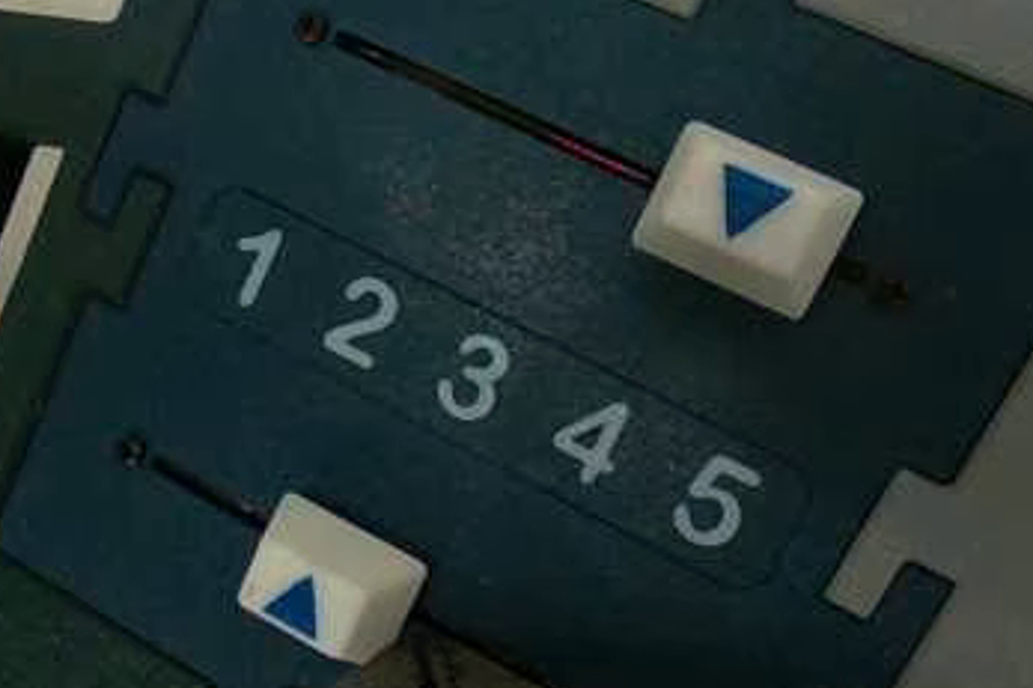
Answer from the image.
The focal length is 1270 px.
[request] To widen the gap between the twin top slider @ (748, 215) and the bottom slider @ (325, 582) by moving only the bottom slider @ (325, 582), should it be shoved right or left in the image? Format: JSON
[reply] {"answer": "left"}
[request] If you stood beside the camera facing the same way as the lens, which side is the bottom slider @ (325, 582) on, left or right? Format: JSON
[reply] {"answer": "left"}
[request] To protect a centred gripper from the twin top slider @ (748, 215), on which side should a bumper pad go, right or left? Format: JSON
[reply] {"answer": "right"}
